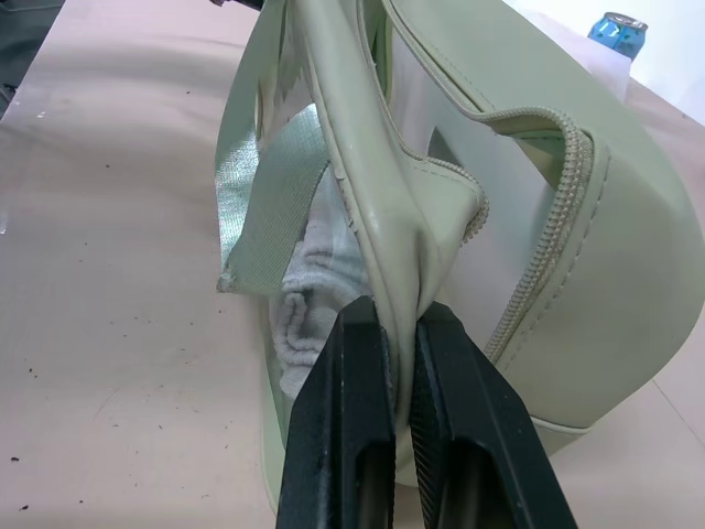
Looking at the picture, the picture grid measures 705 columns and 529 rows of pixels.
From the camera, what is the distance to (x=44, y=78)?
1.142 feet

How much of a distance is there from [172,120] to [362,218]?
31.0cm

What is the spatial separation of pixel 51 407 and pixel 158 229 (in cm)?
11.1

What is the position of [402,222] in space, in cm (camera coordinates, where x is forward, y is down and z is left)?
(7.8, -0.8, -1.0)

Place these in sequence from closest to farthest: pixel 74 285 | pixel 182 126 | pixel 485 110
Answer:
pixel 485 110 < pixel 74 285 < pixel 182 126

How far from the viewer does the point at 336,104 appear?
0.092 metres

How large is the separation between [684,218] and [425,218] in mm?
58

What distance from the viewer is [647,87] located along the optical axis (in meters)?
0.627

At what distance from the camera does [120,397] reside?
7.20 inches

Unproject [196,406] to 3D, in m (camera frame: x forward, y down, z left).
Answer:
(0.186, 0.061, 0.065)

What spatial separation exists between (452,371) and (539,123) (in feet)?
0.191

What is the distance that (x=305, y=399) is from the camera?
0.065 m

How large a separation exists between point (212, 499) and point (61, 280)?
0.135 metres

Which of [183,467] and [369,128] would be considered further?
[183,467]

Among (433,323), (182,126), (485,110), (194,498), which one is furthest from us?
(182,126)

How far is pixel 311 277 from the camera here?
14.7cm

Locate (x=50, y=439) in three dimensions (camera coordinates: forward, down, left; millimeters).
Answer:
(167, 68, 116)

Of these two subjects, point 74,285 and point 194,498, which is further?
point 74,285

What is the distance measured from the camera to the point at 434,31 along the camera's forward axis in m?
0.131

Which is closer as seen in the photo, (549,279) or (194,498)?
(549,279)

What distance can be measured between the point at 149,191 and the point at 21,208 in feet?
0.227

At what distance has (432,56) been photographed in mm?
122

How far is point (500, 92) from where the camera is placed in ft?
0.353
